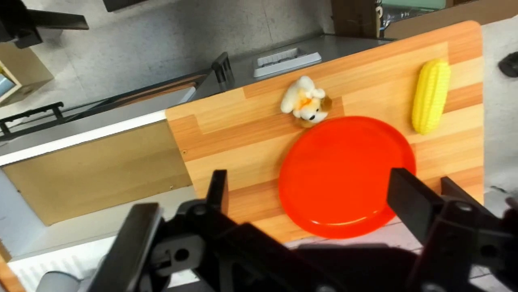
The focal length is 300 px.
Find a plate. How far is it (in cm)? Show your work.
Location: (344, 179)
Opposite edges: (315, 234), (374, 118)
Size in pixels = sqrt((374 - 315)^2 + (234 - 118)^2) = 130 px
Physical size: about 18.5 cm
Depth = focal length * physical size / size in pixels = 300 * 18.5 / 130 = 42.7 cm
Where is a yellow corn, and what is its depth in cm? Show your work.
Location: (431, 97)
Opposite edges: (422, 134), (438, 58)
Size in pixels = sqrt((438 - 422)^2 + (134 - 58)^2) = 78 px
Physical size: about 9.0 cm
Depth = focal length * physical size / size in pixels = 300 * 9.0 / 78 = 34.6 cm
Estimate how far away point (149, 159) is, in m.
0.506
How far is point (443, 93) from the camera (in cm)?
34.5
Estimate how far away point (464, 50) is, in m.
0.358
